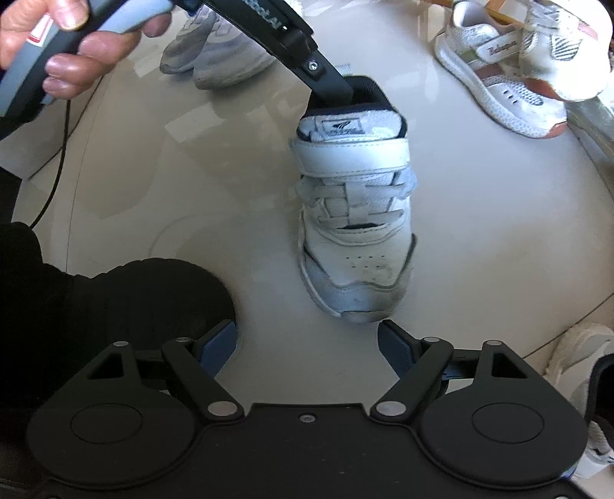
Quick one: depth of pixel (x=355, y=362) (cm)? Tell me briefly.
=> Pixel (x=355, y=362) sits 14.8 centimetres from the camera.
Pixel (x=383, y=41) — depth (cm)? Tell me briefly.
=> Measured from the camera, pixel (x=383, y=41) is 22.0 centimetres away.
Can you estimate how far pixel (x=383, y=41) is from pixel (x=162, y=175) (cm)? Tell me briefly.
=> The distance separating pixel (x=162, y=175) and pixel (x=383, y=41) is roughly 25.6 centimetres.
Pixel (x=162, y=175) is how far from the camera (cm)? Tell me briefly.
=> The distance between the lens and pixel (x=162, y=175) is 24.0 centimetres.
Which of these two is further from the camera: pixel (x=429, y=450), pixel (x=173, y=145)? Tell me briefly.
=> Out of pixel (x=429, y=450) and pixel (x=173, y=145), the one further from the camera is pixel (x=173, y=145).
